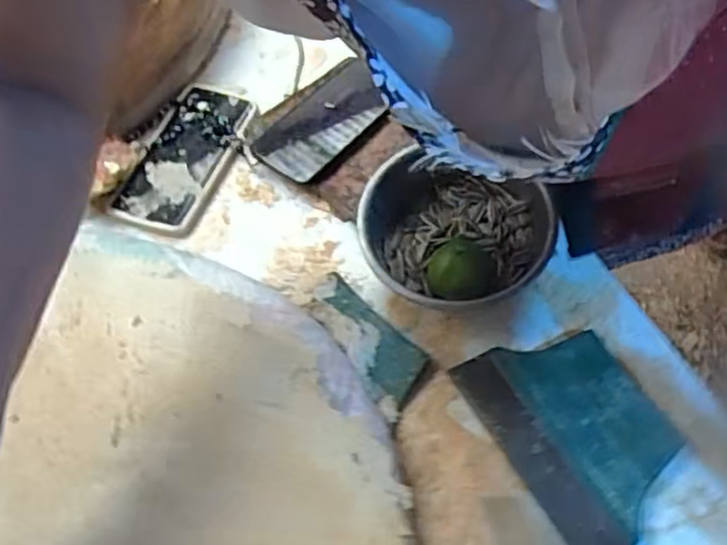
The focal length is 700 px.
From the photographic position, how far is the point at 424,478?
0.55 m

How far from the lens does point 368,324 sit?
1.994ft

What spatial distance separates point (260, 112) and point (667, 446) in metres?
0.51

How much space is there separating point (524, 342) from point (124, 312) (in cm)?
33.4

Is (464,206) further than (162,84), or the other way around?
(162,84)

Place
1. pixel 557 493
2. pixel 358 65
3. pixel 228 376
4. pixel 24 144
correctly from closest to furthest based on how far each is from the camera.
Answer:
1. pixel 24 144
2. pixel 557 493
3. pixel 228 376
4. pixel 358 65

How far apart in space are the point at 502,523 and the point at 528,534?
0.071 feet

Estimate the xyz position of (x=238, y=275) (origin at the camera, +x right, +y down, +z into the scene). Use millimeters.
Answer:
(-104, 2, 633)

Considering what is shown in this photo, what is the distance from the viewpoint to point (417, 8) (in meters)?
0.30

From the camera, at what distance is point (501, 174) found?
0.26 metres

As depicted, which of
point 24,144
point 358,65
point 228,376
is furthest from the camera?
point 358,65

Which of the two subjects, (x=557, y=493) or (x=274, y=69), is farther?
(x=274, y=69)

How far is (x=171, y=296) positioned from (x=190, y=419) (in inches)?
4.18

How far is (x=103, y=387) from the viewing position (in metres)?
0.60

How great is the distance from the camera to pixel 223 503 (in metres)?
0.54

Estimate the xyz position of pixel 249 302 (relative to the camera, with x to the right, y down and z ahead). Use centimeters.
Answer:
(-9.2, 2.5, 61.5)

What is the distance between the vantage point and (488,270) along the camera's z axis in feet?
1.97

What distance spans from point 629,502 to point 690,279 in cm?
94.6

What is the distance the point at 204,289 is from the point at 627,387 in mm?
361

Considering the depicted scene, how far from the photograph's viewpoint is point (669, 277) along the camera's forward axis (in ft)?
4.32

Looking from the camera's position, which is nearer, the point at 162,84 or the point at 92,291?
the point at 92,291

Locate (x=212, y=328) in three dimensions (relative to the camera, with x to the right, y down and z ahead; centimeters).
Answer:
(-11.9, 4.6, 60.5)

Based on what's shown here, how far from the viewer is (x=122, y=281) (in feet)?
2.07
